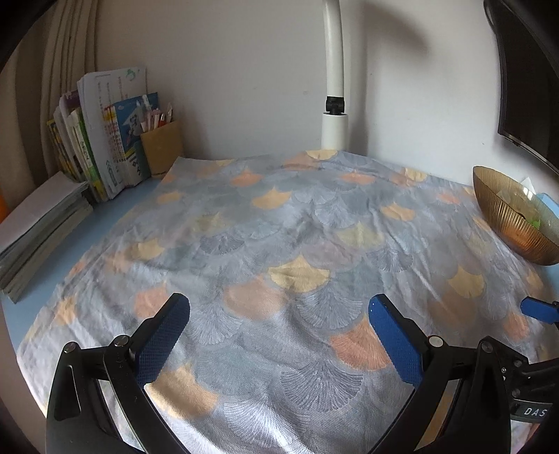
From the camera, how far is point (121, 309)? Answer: About 16.1 cm
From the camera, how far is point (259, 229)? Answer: About 25.5 cm
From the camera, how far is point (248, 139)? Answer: About 44.4 cm
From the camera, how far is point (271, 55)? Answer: About 31.9 cm
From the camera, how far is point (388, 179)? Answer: About 33.0 cm
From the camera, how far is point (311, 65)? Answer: About 31.8 cm
